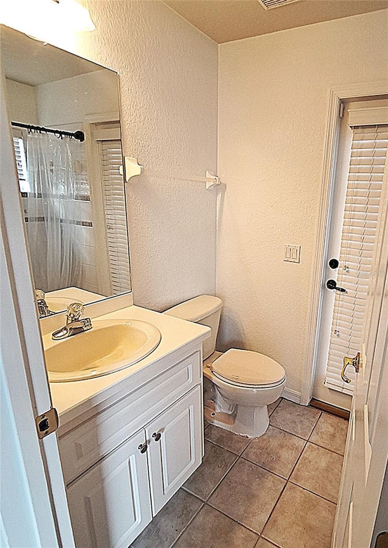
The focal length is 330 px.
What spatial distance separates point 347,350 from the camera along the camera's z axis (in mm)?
2076

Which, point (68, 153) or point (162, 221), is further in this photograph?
point (162, 221)

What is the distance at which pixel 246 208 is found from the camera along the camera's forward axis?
7.27ft

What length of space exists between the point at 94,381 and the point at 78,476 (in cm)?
28

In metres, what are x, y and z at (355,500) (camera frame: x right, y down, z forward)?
(0.36, 0.51, 0.74)

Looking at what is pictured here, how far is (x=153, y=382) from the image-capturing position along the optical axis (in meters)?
1.23

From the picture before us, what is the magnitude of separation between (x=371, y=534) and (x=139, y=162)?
1.61 m

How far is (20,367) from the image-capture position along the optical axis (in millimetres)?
586

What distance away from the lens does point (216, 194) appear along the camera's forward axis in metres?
2.30

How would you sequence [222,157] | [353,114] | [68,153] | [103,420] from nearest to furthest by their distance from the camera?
[103,420]
[68,153]
[353,114]
[222,157]

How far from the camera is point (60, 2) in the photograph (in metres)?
1.17

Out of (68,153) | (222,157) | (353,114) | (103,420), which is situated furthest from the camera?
(222,157)

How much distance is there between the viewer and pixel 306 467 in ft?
5.81

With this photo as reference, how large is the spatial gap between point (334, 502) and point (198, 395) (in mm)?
834

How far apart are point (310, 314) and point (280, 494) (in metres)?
1.00

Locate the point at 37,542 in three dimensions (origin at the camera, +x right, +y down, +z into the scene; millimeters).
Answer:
(-323, 555, 681)

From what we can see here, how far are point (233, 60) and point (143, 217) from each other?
3.90 ft

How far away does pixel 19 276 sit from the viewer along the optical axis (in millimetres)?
569

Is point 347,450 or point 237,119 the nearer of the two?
point 347,450

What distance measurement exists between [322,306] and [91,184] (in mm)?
1568

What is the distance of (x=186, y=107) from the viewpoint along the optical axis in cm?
191

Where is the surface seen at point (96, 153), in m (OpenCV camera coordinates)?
(-0.44, -0.55, 1.50)
